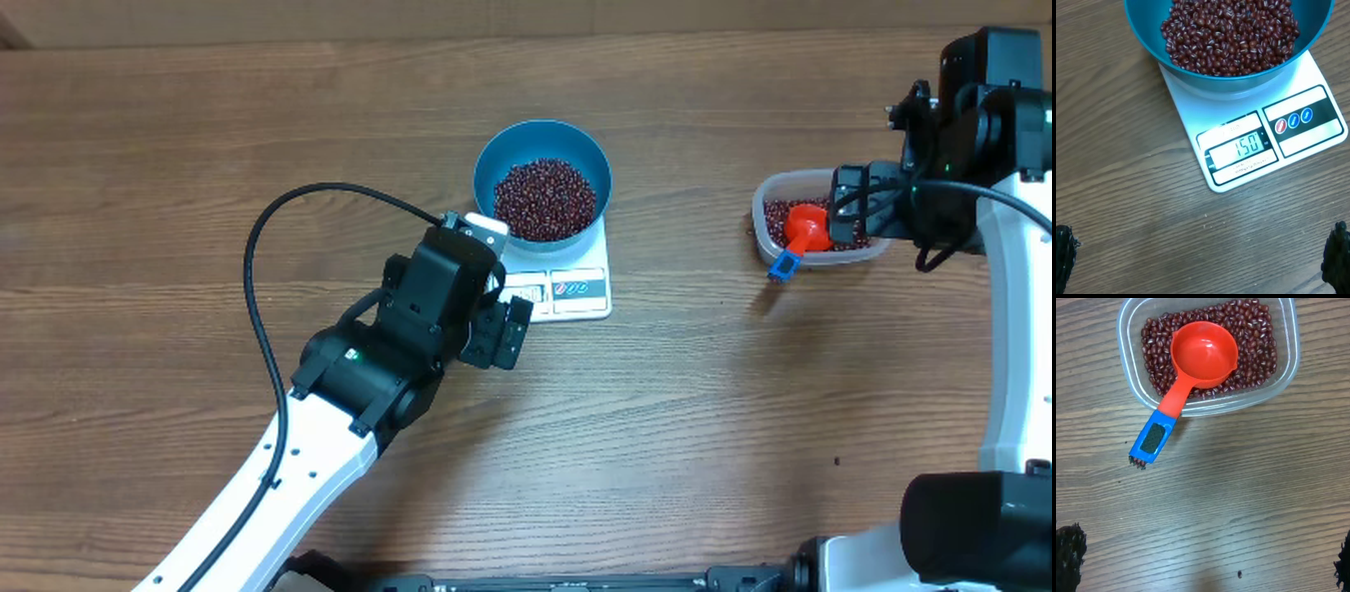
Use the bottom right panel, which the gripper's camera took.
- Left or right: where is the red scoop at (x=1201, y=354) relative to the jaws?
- Left.
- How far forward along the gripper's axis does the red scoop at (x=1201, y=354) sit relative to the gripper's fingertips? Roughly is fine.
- 0.21 m.
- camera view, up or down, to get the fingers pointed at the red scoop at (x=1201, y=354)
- Up.
